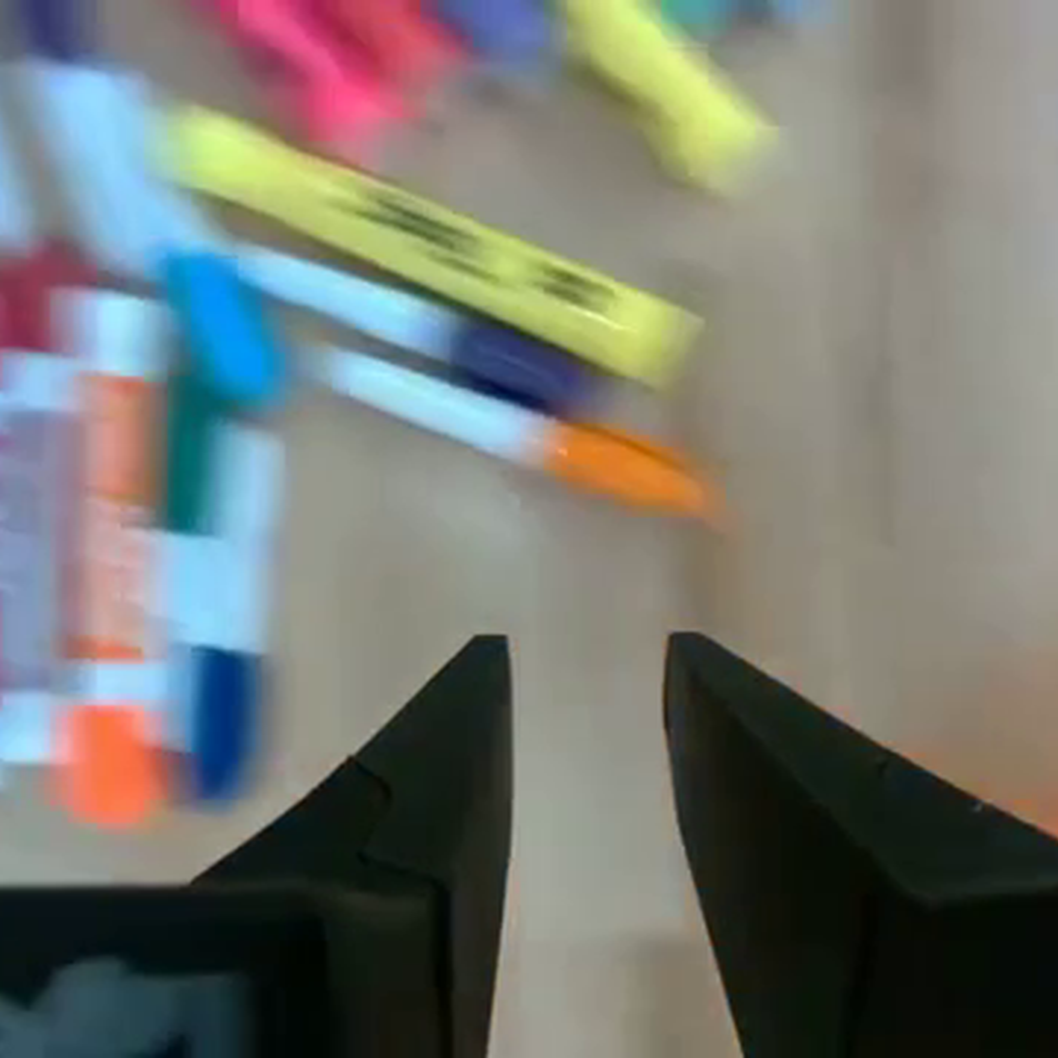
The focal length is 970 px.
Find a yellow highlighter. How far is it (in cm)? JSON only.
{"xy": [615, 324], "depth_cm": 20.5}
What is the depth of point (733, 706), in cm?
8.6
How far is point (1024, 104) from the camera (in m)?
0.212
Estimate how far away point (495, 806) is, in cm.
8.3
